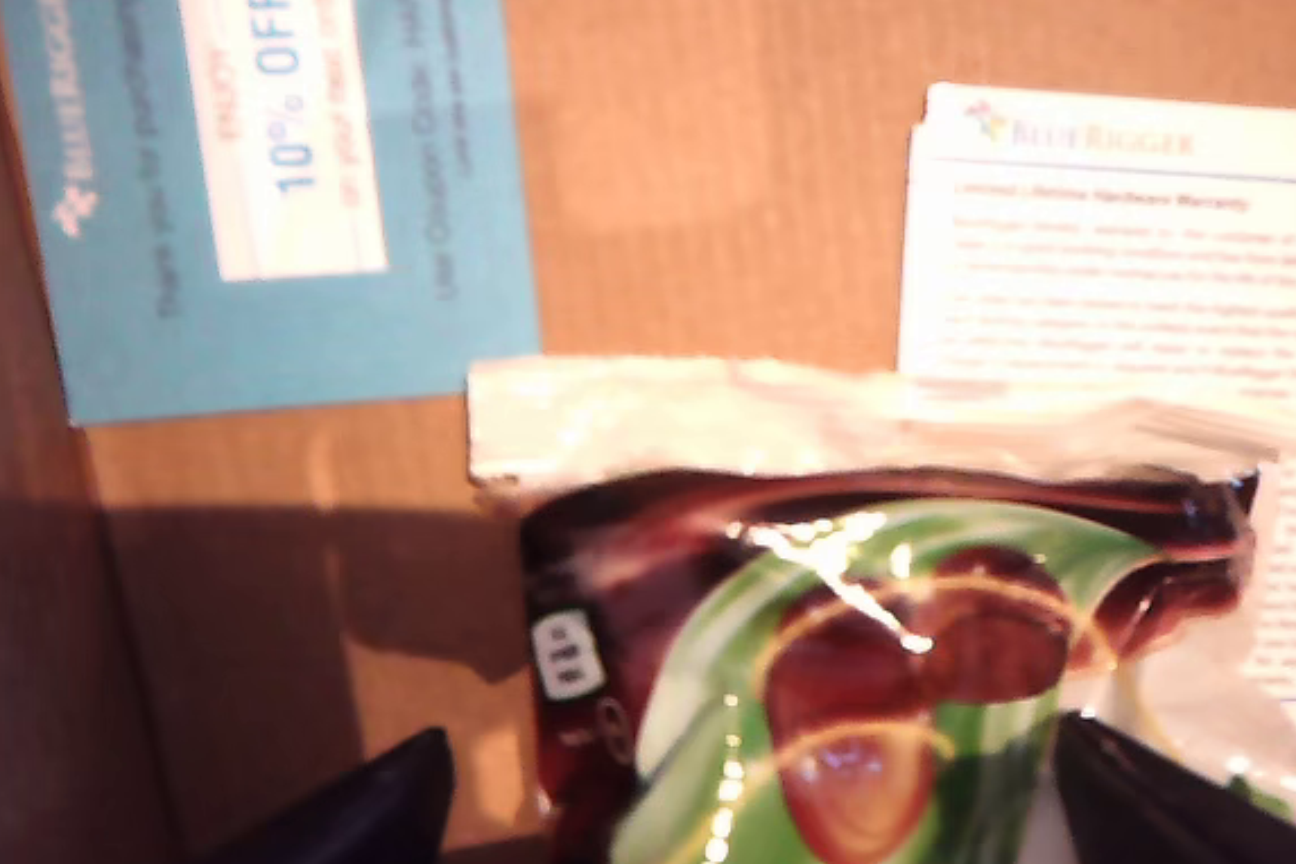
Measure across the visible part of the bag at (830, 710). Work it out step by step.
Physical size ~ 9.6 cm
Endpoints: (537, 710), (1276, 710)
Size in pixels = 1276 - 537 = 739 px
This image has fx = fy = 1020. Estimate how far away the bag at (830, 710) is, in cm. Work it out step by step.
Distance from the camera = focal length * physical size / size in pixels = 1020 * 9.6 / 739 = 13.3 cm
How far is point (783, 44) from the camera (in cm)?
14.2
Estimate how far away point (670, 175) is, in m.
0.143
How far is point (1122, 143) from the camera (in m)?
0.148
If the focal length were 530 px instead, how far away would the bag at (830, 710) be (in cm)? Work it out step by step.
Distance from the camera = focal length * physical size / size in pixels = 530 * 9.6 / 739 = 6.9 cm
